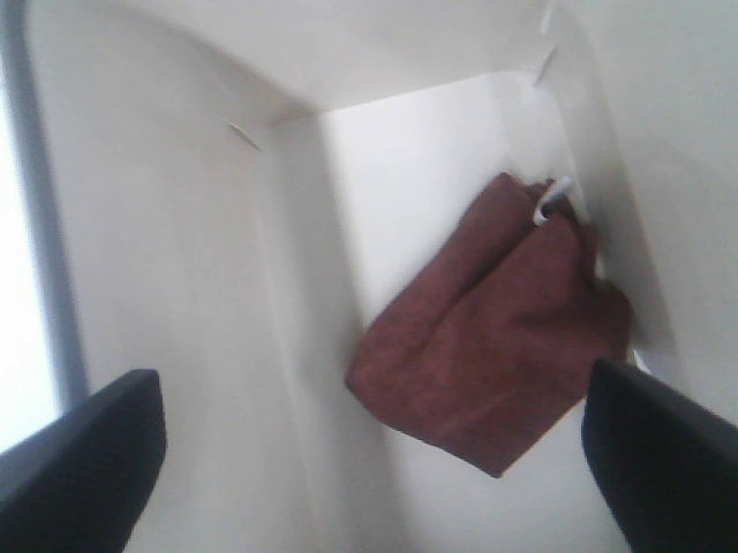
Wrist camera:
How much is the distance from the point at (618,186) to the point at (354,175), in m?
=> 0.165 m
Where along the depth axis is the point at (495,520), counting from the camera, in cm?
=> 36.8 cm
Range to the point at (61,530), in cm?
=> 8.3 cm
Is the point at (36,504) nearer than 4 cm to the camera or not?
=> no
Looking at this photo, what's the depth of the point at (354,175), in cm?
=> 39.3 cm
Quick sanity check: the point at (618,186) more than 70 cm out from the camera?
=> no
